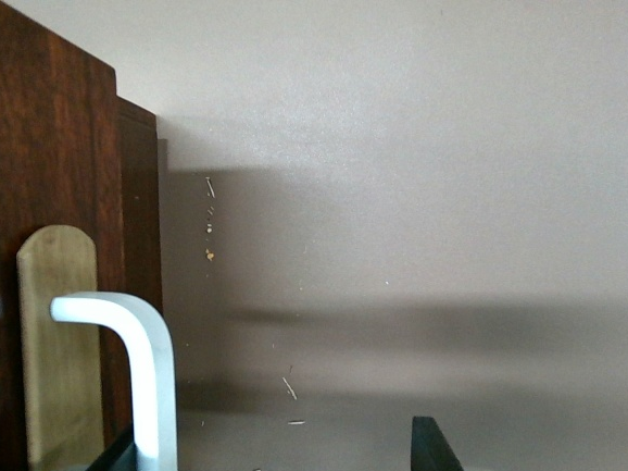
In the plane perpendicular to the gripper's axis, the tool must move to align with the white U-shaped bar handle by 4.4 cm to the left and 5.2 cm up.
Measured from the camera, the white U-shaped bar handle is 12.1 cm away.
